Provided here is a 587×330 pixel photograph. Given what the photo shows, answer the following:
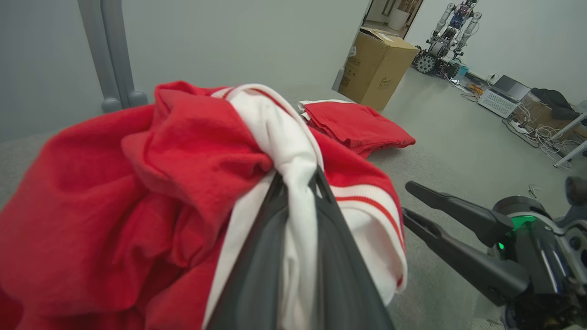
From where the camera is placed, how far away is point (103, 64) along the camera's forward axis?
0.475 metres

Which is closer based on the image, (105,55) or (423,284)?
(423,284)

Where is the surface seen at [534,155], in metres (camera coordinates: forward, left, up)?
(1.745, -2.017, 0.030)

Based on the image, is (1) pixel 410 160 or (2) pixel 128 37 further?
(2) pixel 128 37

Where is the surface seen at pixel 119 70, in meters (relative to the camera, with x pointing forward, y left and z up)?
(0.506, 0.398, 0.205)

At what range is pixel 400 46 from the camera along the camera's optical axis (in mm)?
1028

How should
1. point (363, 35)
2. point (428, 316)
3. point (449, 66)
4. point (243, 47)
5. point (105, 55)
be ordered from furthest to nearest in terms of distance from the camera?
point (449, 66) > point (363, 35) > point (243, 47) > point (105, 55) > point (428, 316)

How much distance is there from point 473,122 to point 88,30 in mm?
2506

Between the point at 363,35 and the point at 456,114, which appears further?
the point at 456,114

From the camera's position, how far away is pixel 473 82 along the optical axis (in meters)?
2.875

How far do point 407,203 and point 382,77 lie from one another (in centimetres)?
98.8

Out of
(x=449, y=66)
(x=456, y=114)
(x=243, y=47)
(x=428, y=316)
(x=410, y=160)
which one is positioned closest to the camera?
(x=428, y=316)

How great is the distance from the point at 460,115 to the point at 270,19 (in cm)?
203.5

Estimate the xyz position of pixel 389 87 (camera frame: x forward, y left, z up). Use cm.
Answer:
(120.9, -53.3, 39.0)

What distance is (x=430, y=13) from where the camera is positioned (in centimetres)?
276.8

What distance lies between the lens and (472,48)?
277.1 cm

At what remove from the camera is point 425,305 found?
0.206 metres

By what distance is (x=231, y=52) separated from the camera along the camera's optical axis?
657 millimetres

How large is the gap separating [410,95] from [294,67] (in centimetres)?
155.9

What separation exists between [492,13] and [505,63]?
61.9 centimetres

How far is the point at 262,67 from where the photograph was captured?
0.766m

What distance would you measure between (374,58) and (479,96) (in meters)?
2.499

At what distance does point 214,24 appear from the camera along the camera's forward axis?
22.67 inches
